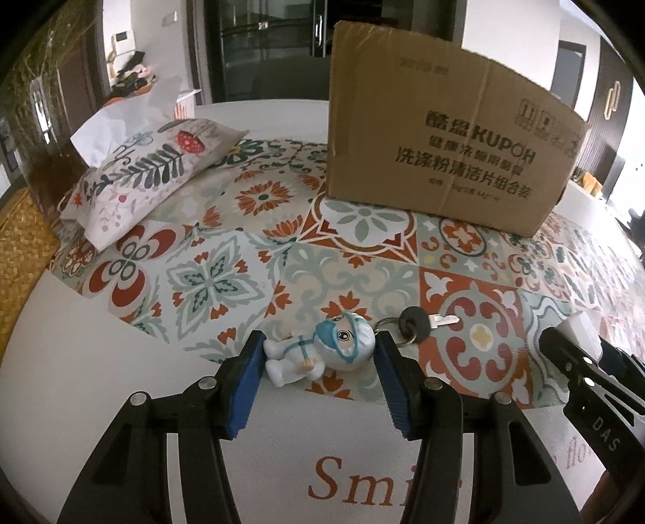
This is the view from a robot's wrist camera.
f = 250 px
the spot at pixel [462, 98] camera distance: 0.115 meters
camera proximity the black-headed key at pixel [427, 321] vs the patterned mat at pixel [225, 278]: The black-headed key
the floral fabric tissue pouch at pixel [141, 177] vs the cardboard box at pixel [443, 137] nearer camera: The cardboard box
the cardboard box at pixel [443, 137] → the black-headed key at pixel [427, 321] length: 0.129 meters
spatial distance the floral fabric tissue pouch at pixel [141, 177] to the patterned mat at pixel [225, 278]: 0.138 meters
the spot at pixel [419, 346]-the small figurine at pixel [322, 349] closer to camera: The small figurine at pixel [322, 349]
